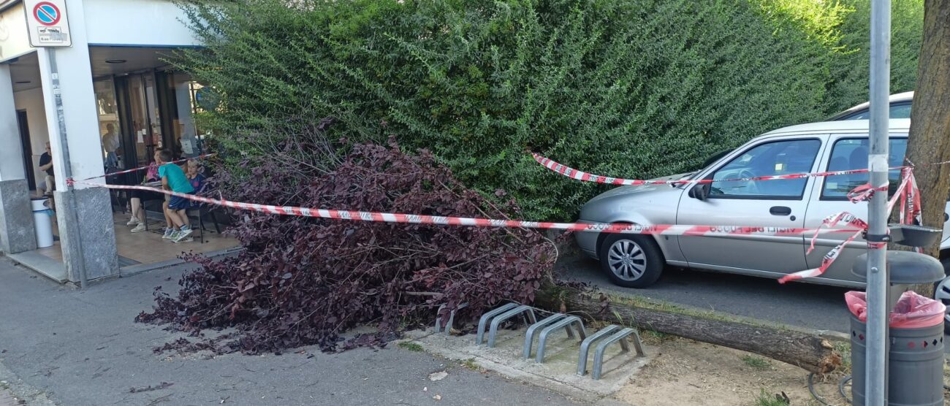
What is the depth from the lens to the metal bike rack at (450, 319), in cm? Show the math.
Edge pixels: (466, 303), (446, 333)
Real size across the line of sight ≈ 30.1 cm
Apparent size = √((466 - 446)² + (333 - 303)²) = 36 px
Focal length ≈ 700 px
Distance from the camera = focal length · real size / apparent size = 700 · 30.1 / 36 = 585.3 cm
